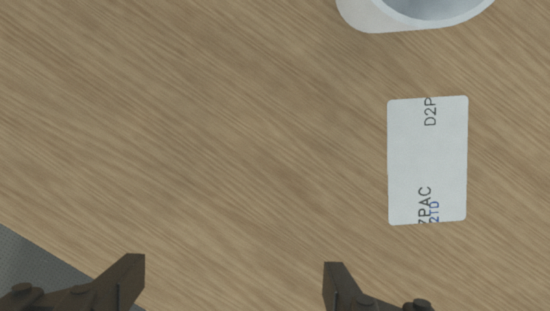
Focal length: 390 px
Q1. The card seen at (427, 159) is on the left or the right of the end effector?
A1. Right

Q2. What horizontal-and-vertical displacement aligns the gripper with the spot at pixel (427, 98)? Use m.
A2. Right 0.115 m; up 0.063 m

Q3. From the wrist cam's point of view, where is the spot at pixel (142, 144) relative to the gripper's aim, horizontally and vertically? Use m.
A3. Left 0.072 m; up 0.033 m

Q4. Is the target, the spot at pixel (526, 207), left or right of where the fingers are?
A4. Right

